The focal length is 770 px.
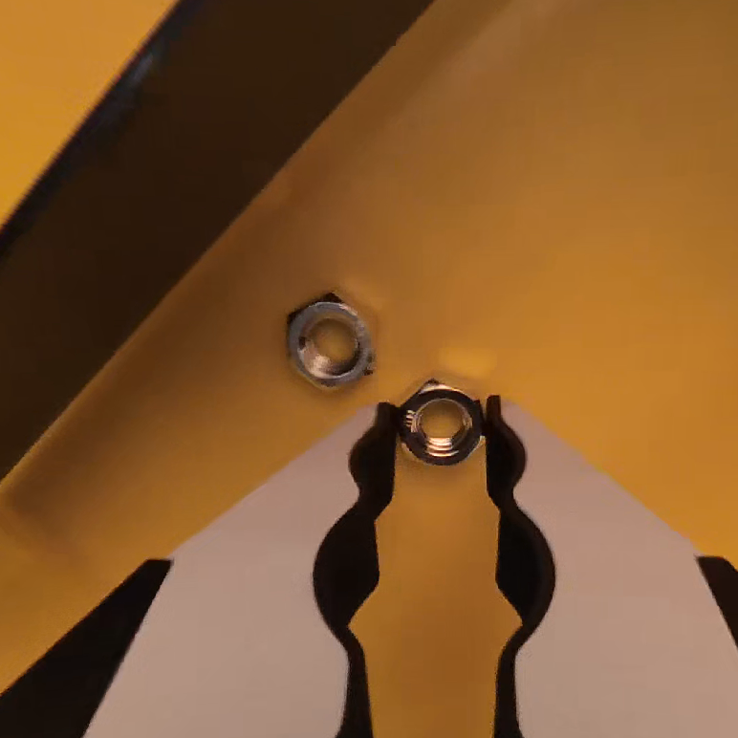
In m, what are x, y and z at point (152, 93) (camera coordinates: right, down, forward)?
(-0.020, -0.025, 0.081)

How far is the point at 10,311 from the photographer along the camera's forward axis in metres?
0.10

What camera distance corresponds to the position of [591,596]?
84mm

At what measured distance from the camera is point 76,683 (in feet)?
0.26

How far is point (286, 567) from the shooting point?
92 millimetres

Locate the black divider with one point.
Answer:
(284,76)

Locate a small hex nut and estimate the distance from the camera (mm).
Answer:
(437,428), 154 mm

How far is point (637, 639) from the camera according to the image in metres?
0.08

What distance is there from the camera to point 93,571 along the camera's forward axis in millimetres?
176

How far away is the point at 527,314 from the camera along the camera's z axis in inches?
5.92

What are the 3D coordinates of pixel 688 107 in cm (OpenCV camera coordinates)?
(5.7, -4.5, 13.8)

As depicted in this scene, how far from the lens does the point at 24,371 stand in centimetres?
12.3
